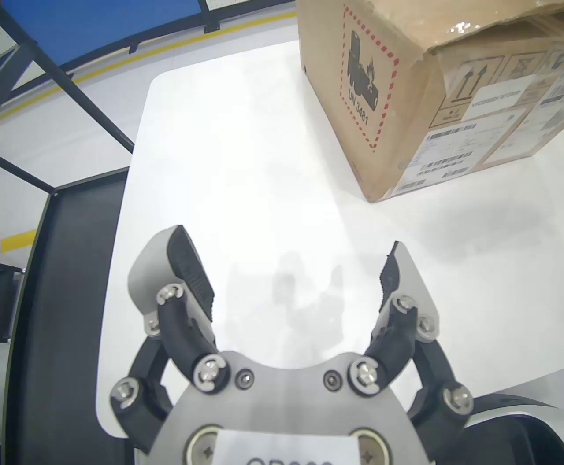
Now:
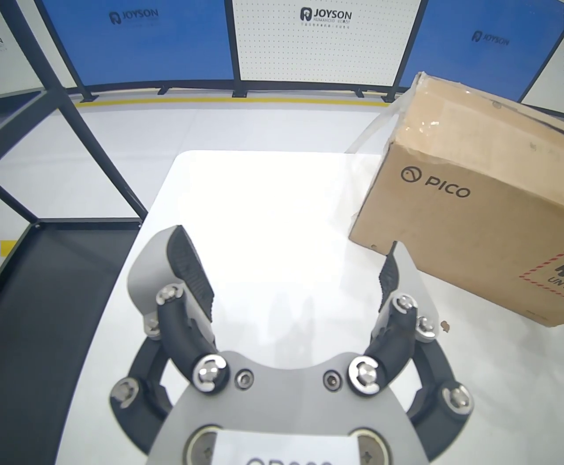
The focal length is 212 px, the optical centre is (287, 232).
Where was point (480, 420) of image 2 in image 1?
[468, 239]
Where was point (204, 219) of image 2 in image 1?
[185, 127]
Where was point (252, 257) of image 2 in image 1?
[234, 147]
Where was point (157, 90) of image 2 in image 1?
[128, 49]
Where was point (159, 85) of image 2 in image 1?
[128, 42]
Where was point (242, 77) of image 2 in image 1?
[210, 7]
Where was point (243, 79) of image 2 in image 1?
[211, 9]
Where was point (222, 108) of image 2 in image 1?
[196, 48]
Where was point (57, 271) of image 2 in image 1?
[84, 226]
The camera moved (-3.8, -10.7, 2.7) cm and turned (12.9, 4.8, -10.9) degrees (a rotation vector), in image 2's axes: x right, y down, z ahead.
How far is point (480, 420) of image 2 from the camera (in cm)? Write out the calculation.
In image 1: (468, 239)
Lens distortion: too large to triangulate
Estimated depth ≈ 19.3 cm
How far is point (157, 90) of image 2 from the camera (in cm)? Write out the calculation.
In image 1: (128, 49)
Lens distortion: too large to triangulate
Estimated depth ≈ 191.1 cm
